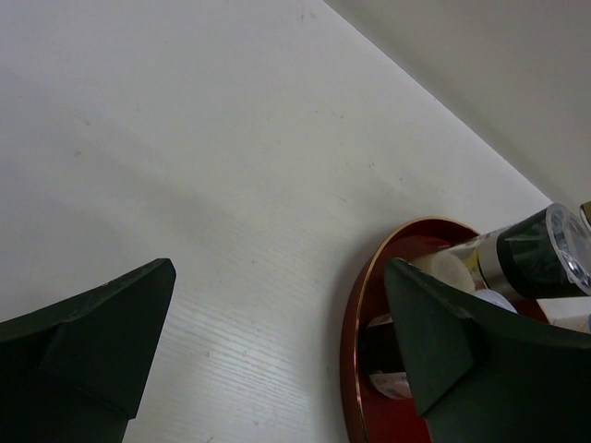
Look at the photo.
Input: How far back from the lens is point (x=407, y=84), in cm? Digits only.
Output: 48.6
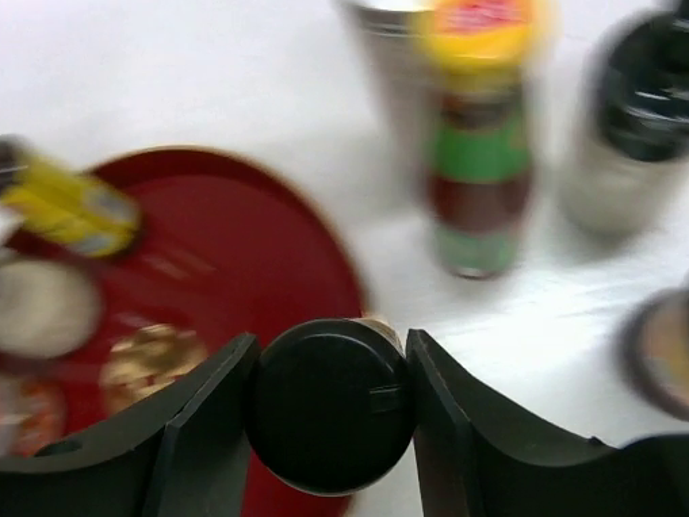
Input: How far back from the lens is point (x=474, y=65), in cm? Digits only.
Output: 13.7
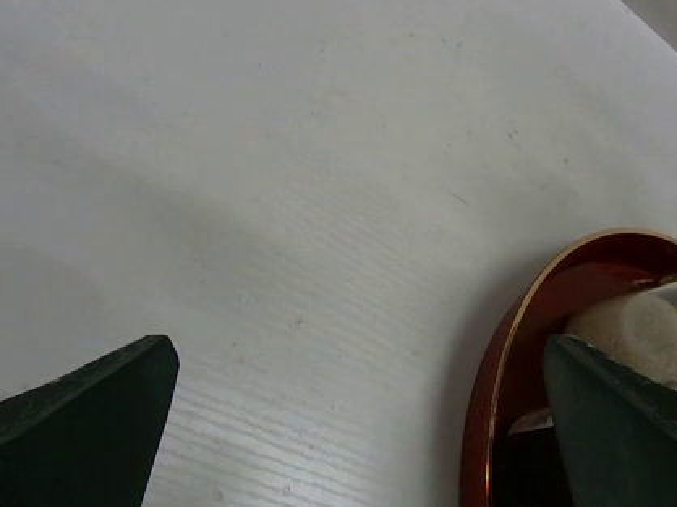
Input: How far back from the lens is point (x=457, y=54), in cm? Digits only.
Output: 35.4
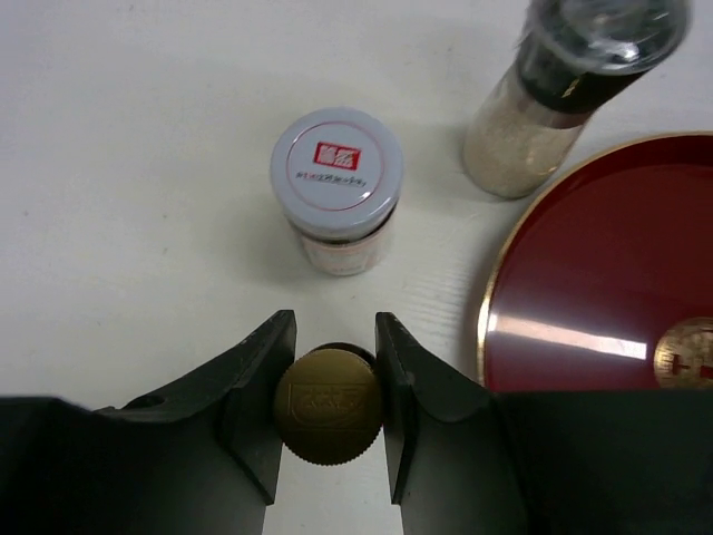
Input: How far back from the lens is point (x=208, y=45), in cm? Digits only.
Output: 32.7
